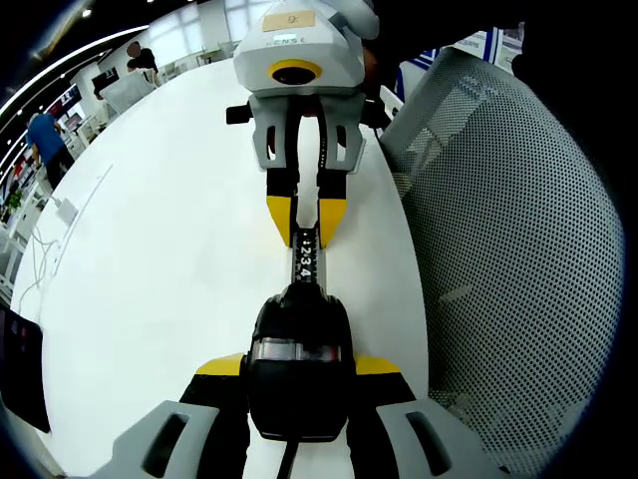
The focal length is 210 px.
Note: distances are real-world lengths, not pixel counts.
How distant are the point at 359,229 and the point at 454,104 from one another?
0.686 feet

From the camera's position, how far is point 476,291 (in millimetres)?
141

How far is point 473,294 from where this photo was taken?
14.2 centimetres

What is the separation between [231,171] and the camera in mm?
250

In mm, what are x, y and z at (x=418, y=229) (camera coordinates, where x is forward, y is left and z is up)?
(223, -126, 27)

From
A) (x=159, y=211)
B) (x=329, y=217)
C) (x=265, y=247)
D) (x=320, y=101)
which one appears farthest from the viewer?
(x=159, y=211)

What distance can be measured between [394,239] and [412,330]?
0.089 m

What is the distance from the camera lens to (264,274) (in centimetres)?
18.0

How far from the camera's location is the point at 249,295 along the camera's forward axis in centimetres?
17.0

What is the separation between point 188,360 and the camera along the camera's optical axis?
14.1 centimetres

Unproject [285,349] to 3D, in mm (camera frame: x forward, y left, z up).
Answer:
(80, 10, -40)

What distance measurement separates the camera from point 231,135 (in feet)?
0.988

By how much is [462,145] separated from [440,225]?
0.319ft

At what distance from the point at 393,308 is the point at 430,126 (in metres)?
0.238

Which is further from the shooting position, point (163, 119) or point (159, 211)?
point (163, 119)

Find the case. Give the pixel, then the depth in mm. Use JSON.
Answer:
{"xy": [300, 335], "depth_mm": 83}

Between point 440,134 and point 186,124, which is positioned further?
point 186,124

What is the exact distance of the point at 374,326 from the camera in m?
0.156
